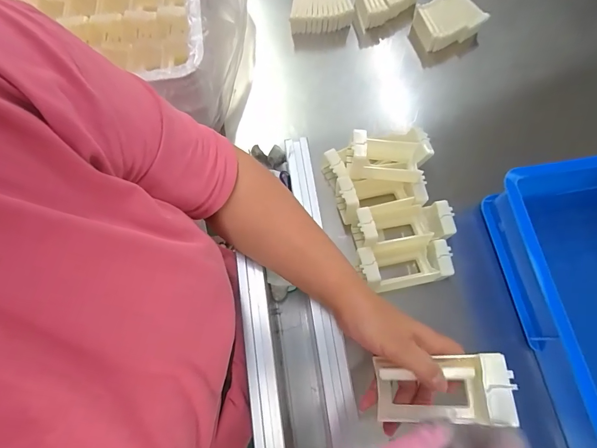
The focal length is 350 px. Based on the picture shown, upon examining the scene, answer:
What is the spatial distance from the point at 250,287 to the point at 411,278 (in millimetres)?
229

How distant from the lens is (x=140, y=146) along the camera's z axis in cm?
22.9

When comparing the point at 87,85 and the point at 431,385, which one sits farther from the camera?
the point at 431,385

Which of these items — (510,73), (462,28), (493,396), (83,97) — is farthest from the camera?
(510,73)

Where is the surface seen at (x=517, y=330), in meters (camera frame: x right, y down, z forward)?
(0.306, 0.149, 0.491)

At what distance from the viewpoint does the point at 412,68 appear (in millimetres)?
655

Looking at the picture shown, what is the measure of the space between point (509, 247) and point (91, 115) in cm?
54.3

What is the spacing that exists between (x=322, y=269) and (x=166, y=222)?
0.142 metres

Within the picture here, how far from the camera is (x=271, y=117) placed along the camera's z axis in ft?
2.451

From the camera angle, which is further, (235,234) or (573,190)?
(573,190)

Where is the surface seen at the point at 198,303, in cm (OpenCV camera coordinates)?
(-7.2, 5.7, 25.3)

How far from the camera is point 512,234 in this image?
0.514 m

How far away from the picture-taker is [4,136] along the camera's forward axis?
0.162 meters

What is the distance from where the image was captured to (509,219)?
514 mm

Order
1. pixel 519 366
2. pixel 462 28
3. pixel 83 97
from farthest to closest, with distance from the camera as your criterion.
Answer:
pixel 462 28 → pixel 519 366 → pixel 83 97

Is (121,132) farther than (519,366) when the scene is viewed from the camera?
No

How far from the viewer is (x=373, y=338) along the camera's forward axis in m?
0.285

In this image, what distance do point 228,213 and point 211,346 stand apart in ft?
0.399

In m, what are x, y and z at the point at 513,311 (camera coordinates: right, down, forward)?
(0.302, 0.123, 0.494)

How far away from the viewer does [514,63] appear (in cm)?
144.9

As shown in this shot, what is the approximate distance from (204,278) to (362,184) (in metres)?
0.317

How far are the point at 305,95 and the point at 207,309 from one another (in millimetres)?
518

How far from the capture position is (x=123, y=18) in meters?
0.545
